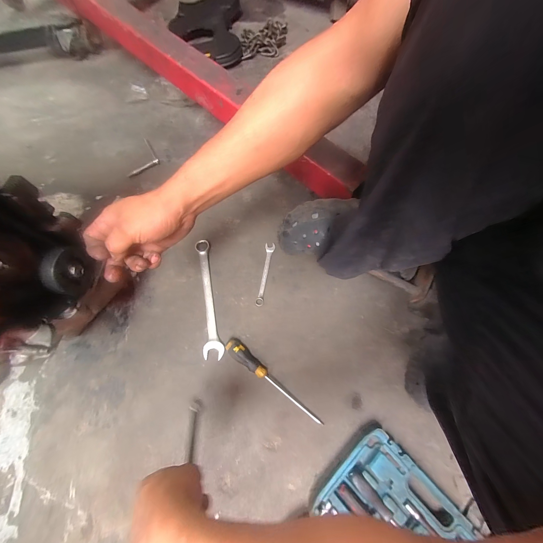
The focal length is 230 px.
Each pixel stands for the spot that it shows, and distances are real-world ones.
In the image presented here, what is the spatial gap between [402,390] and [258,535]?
1.401 feet

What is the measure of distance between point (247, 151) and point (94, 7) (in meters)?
0.775

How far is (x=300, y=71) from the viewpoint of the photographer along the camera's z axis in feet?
0.794

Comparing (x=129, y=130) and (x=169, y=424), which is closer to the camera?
(x=169, y=424)

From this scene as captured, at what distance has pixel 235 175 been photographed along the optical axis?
0.279 m

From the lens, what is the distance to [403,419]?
0.470 m

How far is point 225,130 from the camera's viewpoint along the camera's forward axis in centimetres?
26.5

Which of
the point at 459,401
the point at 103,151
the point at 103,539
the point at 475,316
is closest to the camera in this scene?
the point at 459,401

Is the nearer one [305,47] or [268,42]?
[305,47]

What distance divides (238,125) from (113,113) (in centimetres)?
74.9

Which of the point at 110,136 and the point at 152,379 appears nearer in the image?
the point at 152,379

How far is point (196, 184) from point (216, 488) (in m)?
0.536

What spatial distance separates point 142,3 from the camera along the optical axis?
3.384 ft

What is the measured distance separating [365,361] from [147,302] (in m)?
0.514

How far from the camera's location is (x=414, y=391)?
1.523 ft

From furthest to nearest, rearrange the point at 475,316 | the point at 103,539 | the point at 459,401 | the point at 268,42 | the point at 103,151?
the point at 268,42
the point at 103,151
the point at 103,539
the point at 475,316
the point at 459,401

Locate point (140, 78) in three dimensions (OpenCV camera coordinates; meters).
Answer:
(-0.444, -0.654, 0.780)

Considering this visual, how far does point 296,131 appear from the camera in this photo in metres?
0.266

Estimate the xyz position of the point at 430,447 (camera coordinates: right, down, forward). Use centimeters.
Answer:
(31.3, 34.8, 45.5)

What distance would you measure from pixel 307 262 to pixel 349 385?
0.286 metres

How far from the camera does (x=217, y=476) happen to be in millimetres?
441

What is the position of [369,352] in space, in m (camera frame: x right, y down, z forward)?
(0.218, 0.180, 0.513)

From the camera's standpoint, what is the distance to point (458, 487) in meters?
0.441
